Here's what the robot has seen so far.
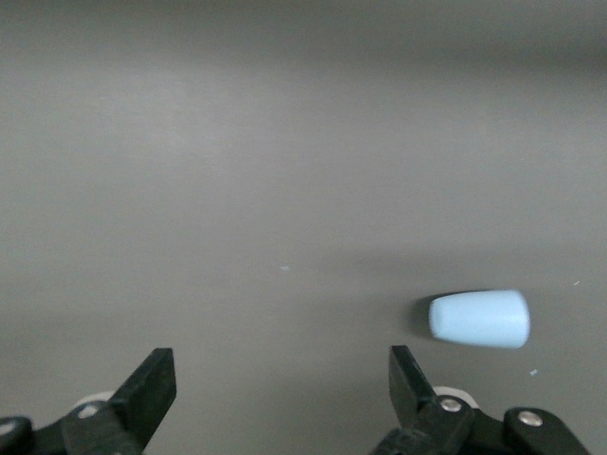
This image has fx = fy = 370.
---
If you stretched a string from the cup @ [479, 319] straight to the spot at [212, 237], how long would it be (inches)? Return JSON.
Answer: {"estimate_in": 14.7}
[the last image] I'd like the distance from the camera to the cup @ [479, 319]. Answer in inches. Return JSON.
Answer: {"estimate_in": 18.9}
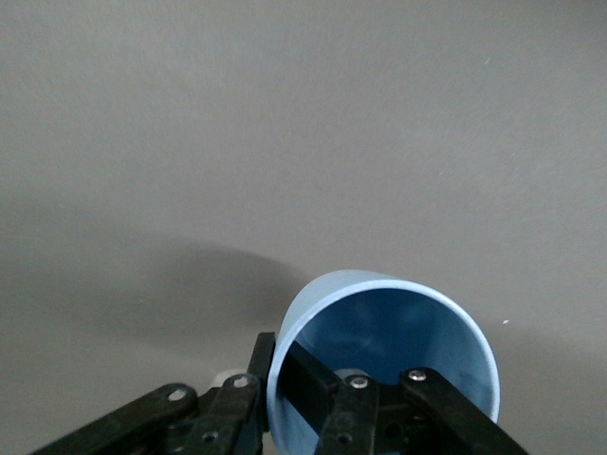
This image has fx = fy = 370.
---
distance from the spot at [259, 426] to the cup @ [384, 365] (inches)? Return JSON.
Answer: {"estimate_in": 4.1}
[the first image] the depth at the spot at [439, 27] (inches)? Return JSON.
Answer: {"estimate_in": 18.8}
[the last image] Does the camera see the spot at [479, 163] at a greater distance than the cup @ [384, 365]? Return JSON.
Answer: {"estimate": true}
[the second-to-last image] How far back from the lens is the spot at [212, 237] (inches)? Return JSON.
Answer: {"estimate_in": 20.0}
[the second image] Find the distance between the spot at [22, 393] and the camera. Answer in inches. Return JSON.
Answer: {"estimate_in": 10.6}
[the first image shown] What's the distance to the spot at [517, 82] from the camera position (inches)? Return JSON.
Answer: {"estimate_in": 19.4}
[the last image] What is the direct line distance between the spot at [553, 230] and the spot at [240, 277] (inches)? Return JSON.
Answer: {"estimate_in": 10.0}
